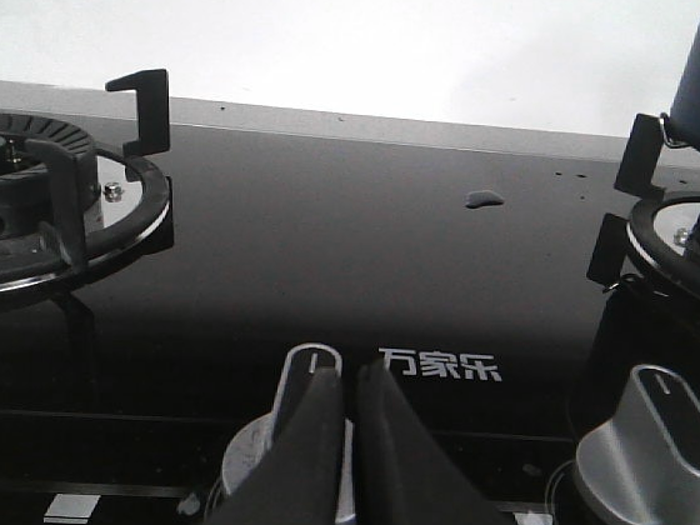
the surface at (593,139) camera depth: 22.1 inches
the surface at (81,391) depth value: 8.3 inches
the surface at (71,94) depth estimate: 20.4 inches
